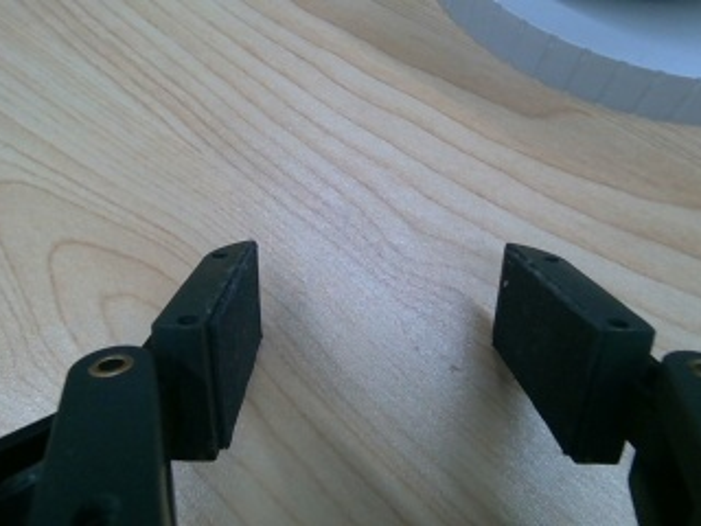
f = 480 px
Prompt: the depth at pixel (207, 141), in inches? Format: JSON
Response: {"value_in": 5}

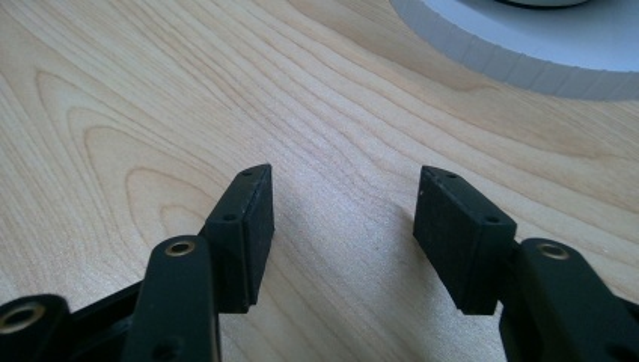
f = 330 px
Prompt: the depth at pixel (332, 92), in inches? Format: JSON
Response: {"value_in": 5}

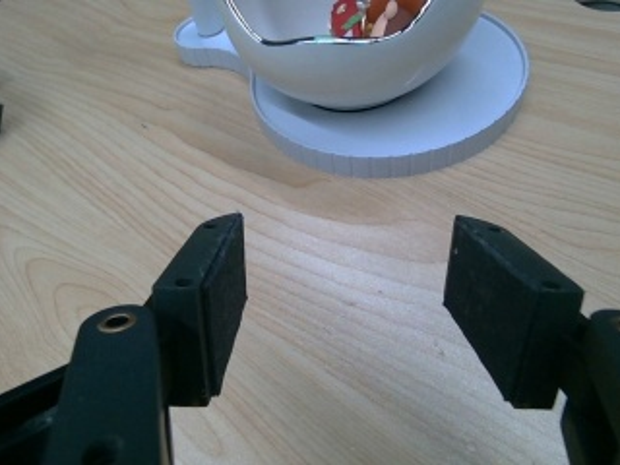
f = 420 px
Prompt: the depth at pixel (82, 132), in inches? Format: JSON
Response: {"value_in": 11}

